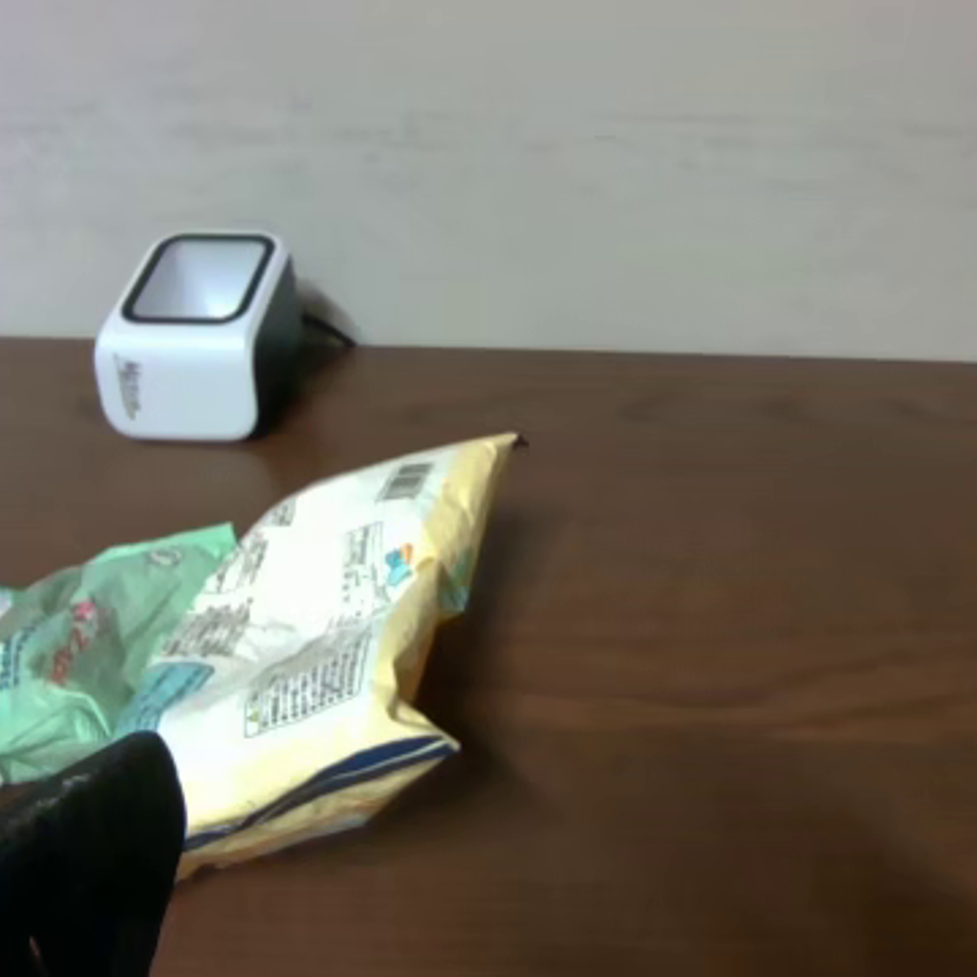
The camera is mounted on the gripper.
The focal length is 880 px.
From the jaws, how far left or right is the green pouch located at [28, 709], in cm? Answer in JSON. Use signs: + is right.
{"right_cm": -18.3}
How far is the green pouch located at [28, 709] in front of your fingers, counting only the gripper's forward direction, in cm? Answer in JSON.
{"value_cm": 14.7}
